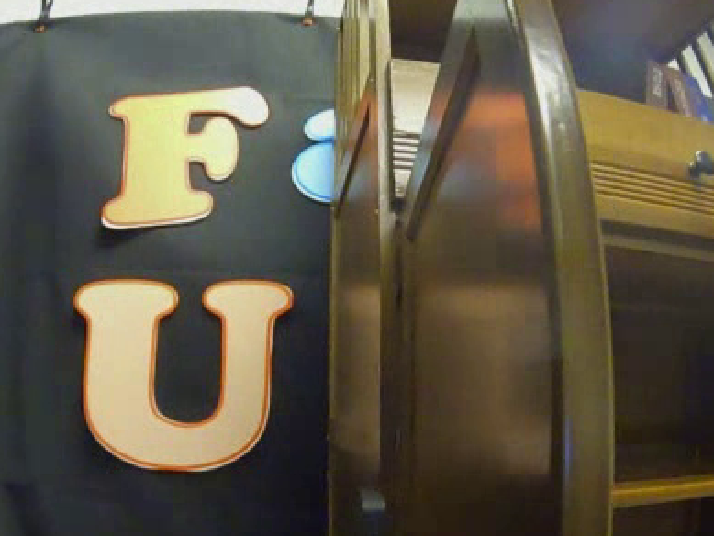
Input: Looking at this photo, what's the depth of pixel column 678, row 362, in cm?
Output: 82.8 cm
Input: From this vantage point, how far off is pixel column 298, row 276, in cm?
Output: 92.8 cm
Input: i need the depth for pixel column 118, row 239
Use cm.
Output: 91.2 cm
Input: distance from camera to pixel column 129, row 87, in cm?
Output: 101.9 cm
